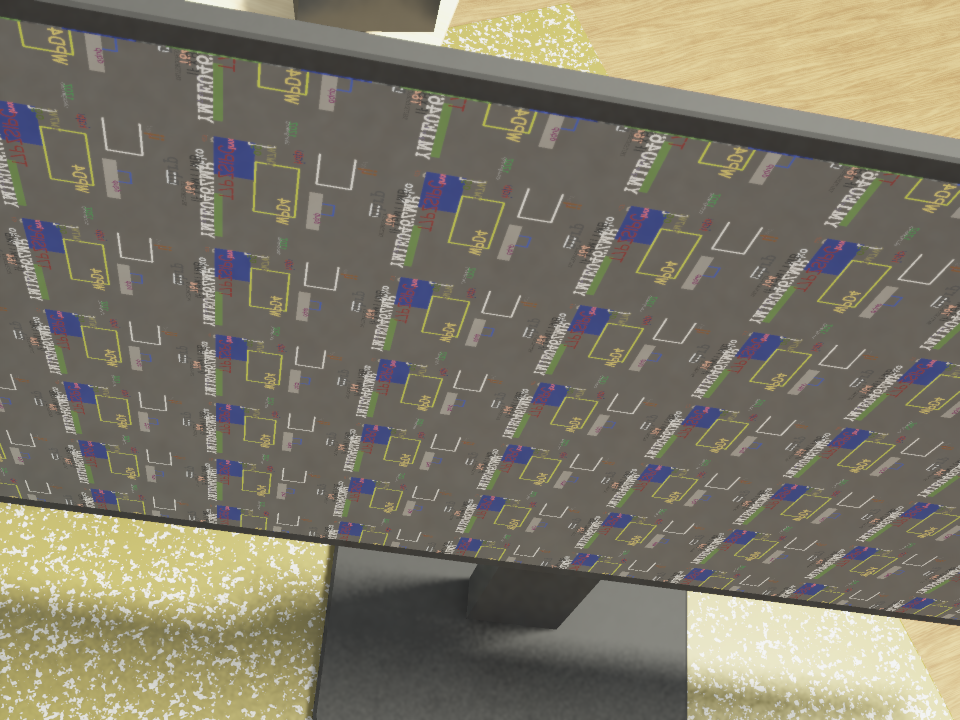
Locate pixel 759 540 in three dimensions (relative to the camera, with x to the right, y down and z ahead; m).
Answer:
(0.126, 0.082, 0.581)

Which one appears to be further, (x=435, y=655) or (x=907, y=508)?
(x=435, y=655)

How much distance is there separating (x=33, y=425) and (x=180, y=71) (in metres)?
0.253

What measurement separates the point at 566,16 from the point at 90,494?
58.0 cm

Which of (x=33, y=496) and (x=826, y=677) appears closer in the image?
(x=33, y=496)

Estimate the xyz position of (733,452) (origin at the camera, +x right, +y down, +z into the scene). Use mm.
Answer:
(98, 36, 497)

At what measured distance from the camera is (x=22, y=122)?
0.342 metres

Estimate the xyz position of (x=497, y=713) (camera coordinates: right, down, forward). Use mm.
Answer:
(10, 204, 742)

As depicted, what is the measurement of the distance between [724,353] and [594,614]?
1.265ft

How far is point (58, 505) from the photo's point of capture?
0.611 m

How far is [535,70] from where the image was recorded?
1.037 feet

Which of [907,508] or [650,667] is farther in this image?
[650,667]

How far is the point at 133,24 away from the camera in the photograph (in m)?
0.305

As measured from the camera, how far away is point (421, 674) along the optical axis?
74.4 centimetres

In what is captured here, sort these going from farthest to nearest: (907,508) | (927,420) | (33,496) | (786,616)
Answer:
(786,616) → (33,496) → (907,508) → (927,420)

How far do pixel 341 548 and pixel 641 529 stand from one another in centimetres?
24.8

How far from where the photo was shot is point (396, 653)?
0.747 metres

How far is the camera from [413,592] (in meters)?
0.765

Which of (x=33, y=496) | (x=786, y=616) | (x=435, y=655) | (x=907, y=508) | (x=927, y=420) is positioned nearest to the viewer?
(x=927, y=420)

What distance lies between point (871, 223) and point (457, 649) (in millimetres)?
467

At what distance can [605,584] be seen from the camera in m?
0.789

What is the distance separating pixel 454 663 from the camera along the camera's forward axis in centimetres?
75.1

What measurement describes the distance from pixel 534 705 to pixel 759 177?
481mm
